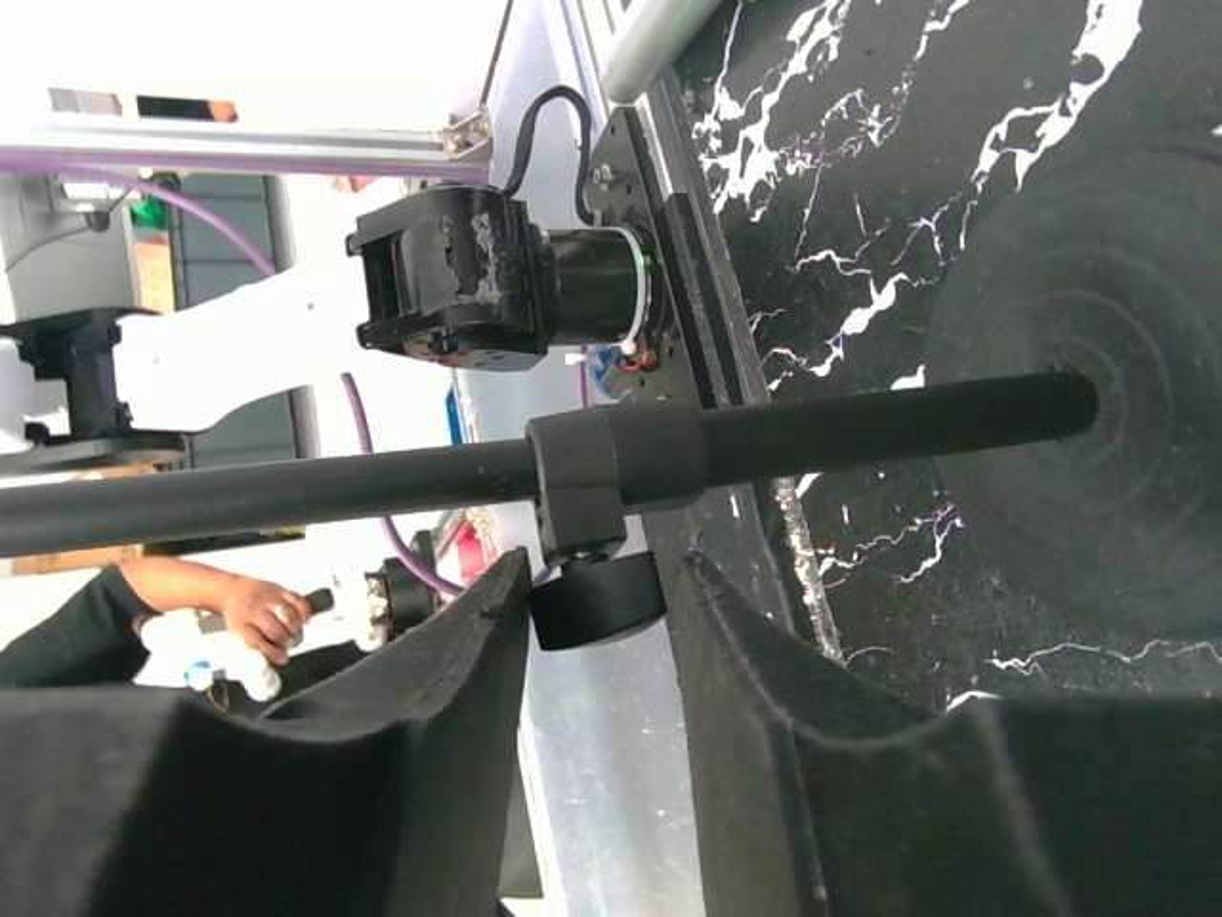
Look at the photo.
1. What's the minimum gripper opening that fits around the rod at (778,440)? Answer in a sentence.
To grasp the rod at (778,440), the gripper must open about 0.5 in.
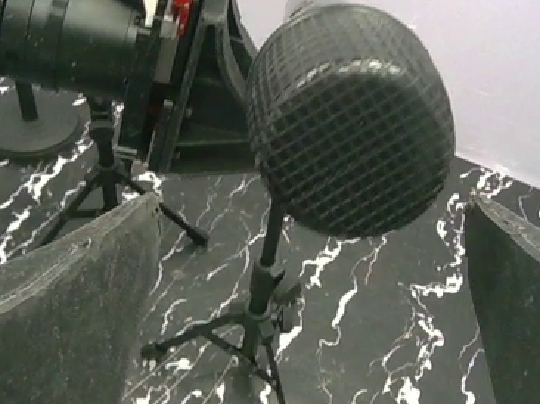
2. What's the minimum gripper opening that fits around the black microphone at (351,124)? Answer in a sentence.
To grasp the black microphone at (351,124), the gripper must open about 1.7 in.
